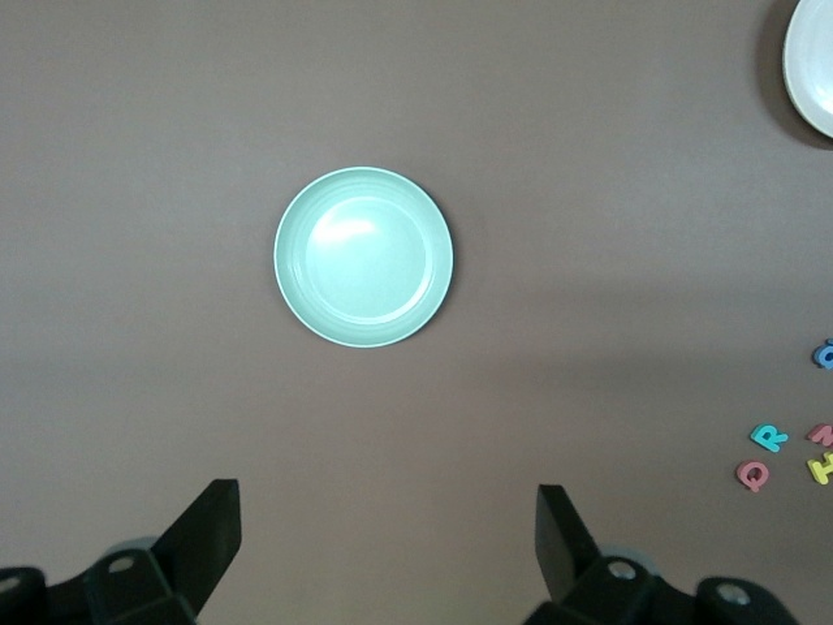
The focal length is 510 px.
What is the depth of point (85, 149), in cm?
57.7
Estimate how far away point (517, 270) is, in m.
0.582
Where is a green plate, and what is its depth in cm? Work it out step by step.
Position in the image: (363, 255)
Endpoints: (363, 167), (363, 348)
Span in the image = 348 - 167 = 181 px
Real span: about 20.1 cm
Depth = focal length * real span / span in the image = 510 * 20.1 / 181 = 56.6 cm
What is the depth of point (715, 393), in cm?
59.7
